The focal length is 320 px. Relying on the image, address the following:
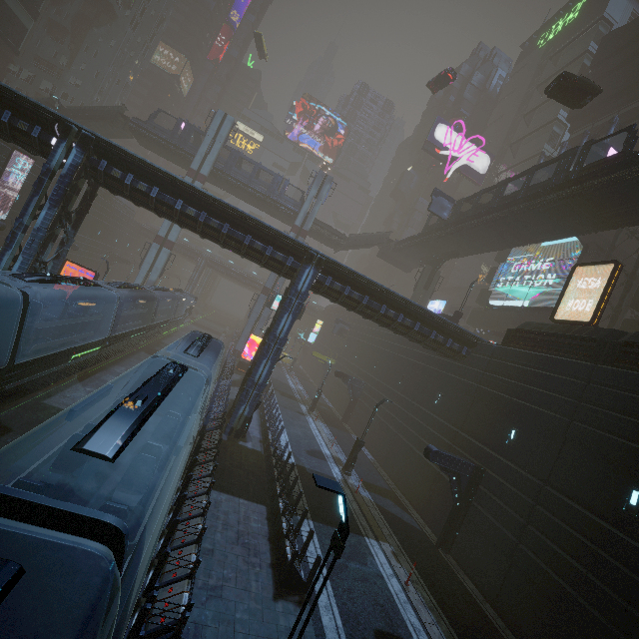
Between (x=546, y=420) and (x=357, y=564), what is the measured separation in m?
11.0

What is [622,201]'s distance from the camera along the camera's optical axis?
19844mm

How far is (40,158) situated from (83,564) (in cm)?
4235

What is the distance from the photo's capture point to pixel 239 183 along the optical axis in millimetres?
41312

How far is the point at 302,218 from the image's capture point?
42.1 meters

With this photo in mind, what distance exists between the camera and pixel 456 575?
1552 centimetres

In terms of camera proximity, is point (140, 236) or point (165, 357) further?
point (140, 236)

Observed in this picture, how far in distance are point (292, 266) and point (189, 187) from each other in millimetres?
7118

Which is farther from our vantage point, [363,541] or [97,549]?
[363,541]

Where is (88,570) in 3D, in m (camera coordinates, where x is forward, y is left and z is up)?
(3.51, 2.54, -2.76)

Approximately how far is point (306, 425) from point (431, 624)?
16970 millimetres

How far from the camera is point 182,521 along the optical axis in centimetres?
1042

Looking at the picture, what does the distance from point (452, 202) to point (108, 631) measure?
1523 inches

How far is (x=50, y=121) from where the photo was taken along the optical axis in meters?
15.7

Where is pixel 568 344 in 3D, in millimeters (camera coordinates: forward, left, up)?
(16875, -13157, -1345)

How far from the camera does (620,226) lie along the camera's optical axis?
72.4 feet

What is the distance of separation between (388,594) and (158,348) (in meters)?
30.4

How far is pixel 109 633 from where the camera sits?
16.9ft

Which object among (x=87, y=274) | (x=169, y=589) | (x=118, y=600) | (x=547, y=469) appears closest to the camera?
(x=118, y=600)

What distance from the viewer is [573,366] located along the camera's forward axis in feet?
50.8

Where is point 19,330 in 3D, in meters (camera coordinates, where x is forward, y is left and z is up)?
(11.36, 10.67, -0.41)

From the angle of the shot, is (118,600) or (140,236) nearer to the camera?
(118,600)

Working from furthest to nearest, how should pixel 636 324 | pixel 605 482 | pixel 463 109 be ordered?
pixel 463 109 > pixel 636 324 > pixel 605 482
